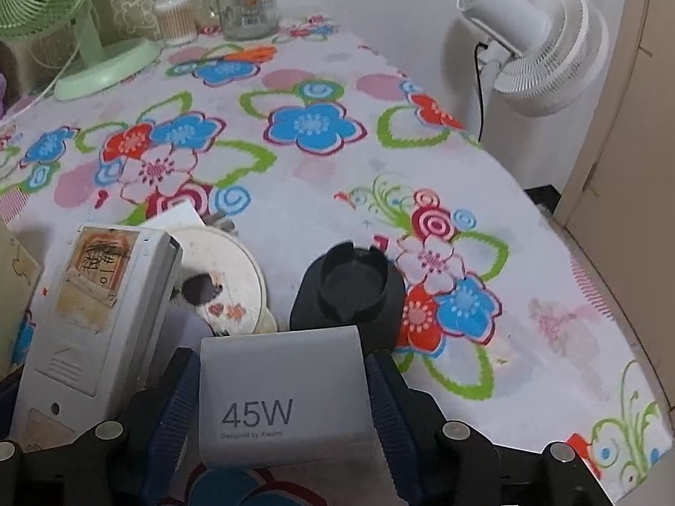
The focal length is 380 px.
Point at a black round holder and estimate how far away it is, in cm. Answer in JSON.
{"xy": [351, 286], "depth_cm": 18.4}
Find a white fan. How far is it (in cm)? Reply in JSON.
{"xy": [545, 52], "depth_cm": 43.3}
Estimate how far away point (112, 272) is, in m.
0.119
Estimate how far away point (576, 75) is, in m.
0.393
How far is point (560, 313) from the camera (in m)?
0.164
